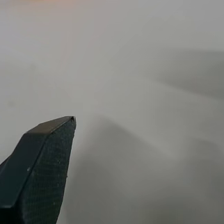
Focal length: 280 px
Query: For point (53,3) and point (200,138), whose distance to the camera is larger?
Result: point (53,3)
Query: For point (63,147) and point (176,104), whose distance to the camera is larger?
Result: point (176,104)
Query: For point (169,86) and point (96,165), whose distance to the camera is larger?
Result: point (169,86)
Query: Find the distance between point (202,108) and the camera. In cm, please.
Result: ~12.7 cm
